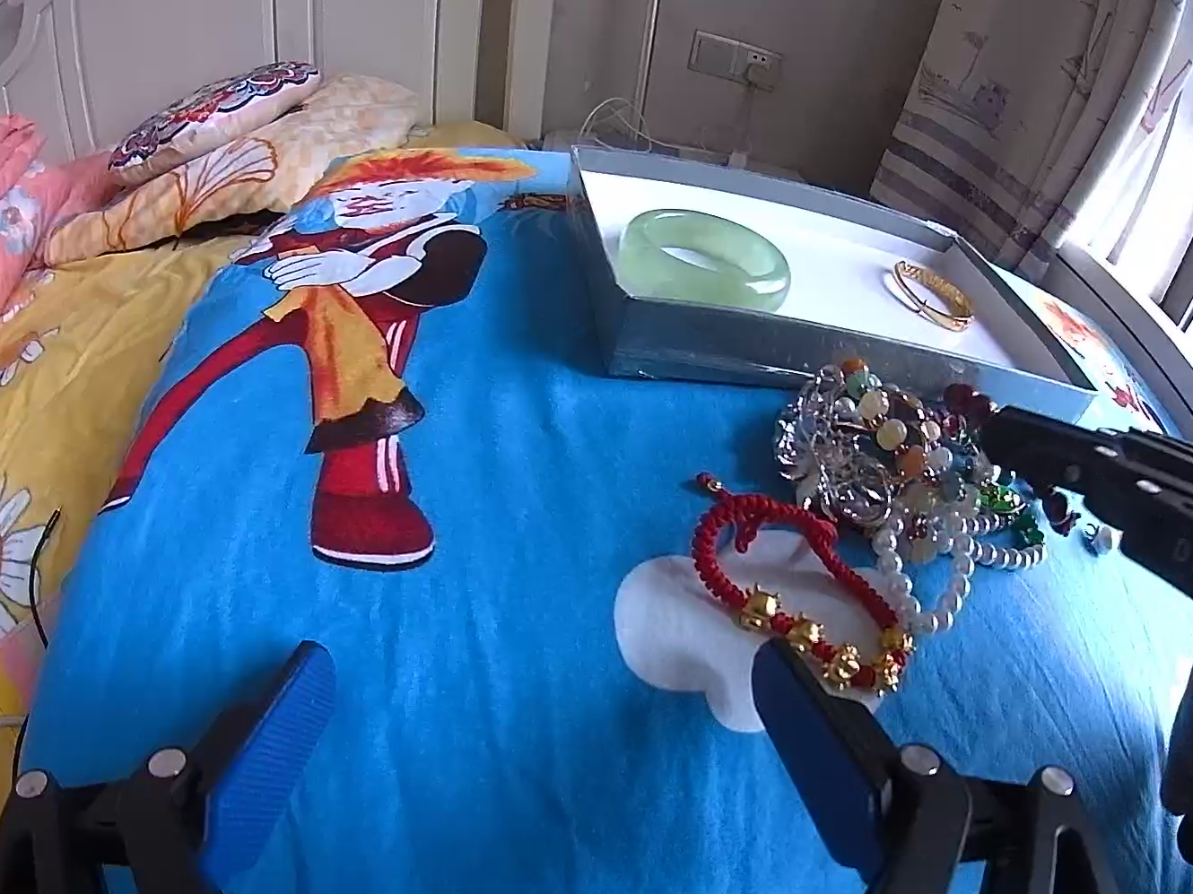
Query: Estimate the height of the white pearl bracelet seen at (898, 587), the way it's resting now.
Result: 0.017m
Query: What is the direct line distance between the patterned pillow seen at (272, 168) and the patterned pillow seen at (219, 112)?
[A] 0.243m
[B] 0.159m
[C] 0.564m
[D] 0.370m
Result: [B]
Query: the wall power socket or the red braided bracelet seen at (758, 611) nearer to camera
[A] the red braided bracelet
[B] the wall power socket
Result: [A]
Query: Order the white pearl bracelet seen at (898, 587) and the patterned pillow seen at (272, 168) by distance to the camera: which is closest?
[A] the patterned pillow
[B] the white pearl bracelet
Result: [B]
